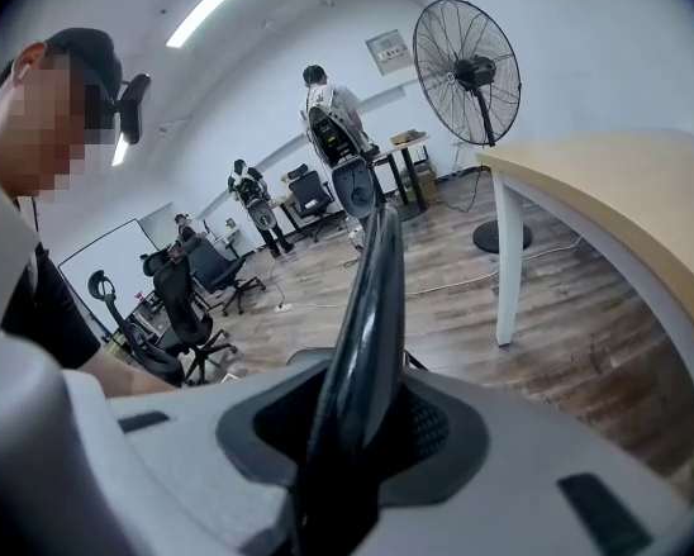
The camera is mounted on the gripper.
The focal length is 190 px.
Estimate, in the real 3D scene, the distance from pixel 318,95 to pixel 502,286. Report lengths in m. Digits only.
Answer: 1.69
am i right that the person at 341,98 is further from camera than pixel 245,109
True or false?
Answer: False.
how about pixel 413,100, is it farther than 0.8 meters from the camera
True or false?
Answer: True.
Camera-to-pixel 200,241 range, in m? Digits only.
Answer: 2.37
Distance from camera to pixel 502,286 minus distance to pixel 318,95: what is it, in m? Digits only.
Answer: -0.58
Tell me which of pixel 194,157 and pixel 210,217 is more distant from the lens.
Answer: pixel 210,217
